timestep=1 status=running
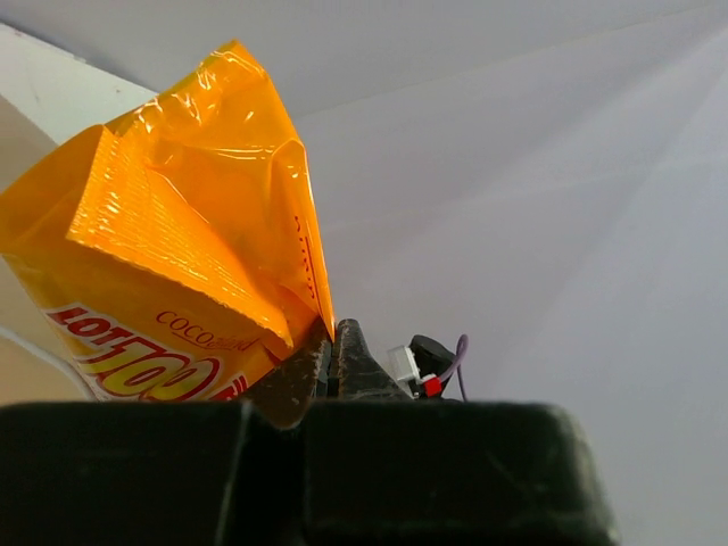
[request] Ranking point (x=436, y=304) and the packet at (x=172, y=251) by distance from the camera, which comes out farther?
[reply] point (x=436, y=304)
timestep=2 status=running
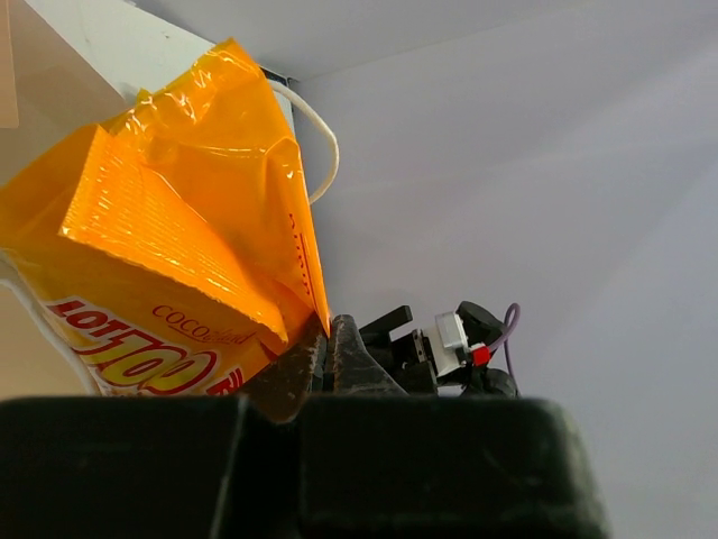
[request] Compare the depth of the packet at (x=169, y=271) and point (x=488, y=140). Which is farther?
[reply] point (x=488, y=140)
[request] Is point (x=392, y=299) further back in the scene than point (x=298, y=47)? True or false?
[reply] True
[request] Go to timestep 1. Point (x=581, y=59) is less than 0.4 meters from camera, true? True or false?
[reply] False
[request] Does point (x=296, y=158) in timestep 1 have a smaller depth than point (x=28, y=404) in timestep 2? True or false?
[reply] False
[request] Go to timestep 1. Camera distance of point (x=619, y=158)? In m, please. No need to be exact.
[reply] 0.76
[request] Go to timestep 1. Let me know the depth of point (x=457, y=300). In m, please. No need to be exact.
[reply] 0.88
